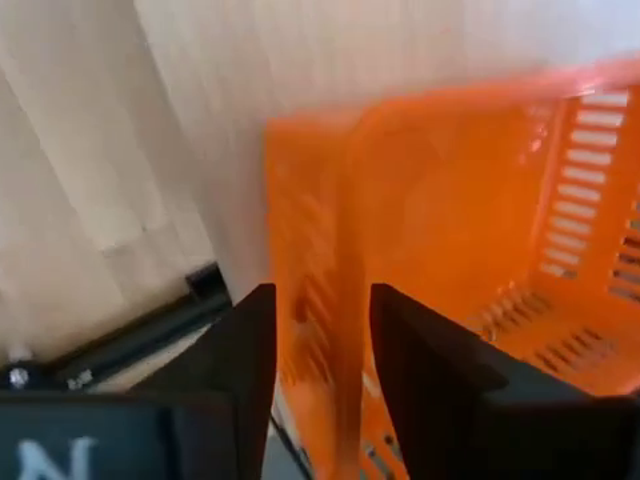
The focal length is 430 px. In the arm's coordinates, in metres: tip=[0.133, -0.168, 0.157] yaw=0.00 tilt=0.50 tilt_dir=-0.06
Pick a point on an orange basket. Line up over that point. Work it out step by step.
Orange basket: at (498, 195)
Going straight down, the gripper lands at: (315, 314)
Offset right in the image ≈ 0.162 m
Offset up in the image ≈ -0.006 m (measured parallel to the ground, though from here the point appears above the landing spot)
Image right, in the arm's axes = (cos(yaw), sin(yaw)) = (cos(0.00), sin(0.00)) = (1.000, 0.000)
Image up, in the arm's axes = (-sin(yaw), cos(yaw)) = (0.000, 1.000)
Move = offset right × image right + offset up × image up = 0.162 × (1.000, 0.000) + (-0.006) × (0.000, 1.000) = (0.162, -0.006) m
Target = tip + move = (0.133, -0.168) + (0.162, -0.006) = (0.295, -0.174) m
Length of the move = √(0.162² + (-0.006)²) = 0.162 m
Already lined up (within 0.02 m)? 0.162 ≥ 0.02, so no
